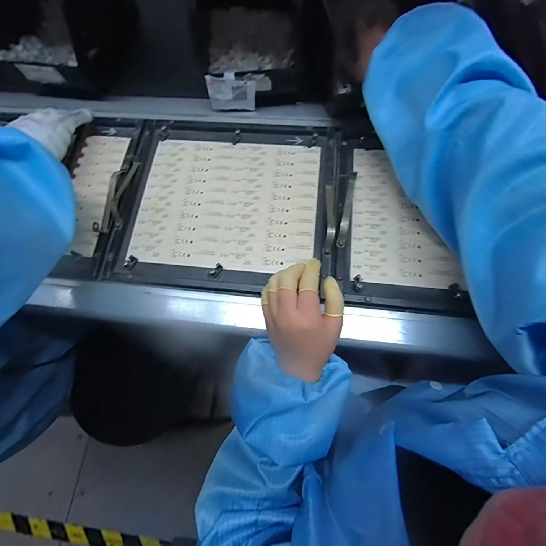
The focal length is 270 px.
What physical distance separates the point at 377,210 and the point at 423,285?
119 mm

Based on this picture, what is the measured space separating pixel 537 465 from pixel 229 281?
1.034ft

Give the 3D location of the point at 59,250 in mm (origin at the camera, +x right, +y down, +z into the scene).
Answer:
(-232, -25, 294)

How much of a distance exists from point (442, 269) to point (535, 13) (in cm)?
46.7

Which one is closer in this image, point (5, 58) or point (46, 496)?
point (5, 58)

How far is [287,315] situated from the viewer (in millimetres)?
276

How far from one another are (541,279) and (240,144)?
40.1cm

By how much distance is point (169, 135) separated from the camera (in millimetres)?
438

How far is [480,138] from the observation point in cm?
25.2

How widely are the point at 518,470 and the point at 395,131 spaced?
12.99 inches

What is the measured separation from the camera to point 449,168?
284 millimetres

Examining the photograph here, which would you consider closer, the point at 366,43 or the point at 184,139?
the point at 366,43

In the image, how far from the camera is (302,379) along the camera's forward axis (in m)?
0.295

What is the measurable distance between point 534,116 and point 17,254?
0.472m

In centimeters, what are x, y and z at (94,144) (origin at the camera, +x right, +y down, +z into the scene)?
(-28.9, -20.8, 43.9)

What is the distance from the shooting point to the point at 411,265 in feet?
1.176

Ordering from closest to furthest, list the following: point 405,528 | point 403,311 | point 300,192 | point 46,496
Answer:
1. point 405,528
2. point 403,311
3. point 300,192
4. point 46,496

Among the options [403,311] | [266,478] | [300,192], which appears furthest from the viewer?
[300,192]

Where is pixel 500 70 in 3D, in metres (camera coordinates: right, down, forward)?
(0.216, -0.192, 0.257)

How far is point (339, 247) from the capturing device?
362mm

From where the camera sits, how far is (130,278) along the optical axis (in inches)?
14.35

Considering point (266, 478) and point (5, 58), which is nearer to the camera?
point (266, 478)

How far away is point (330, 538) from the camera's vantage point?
21.6 centimetres
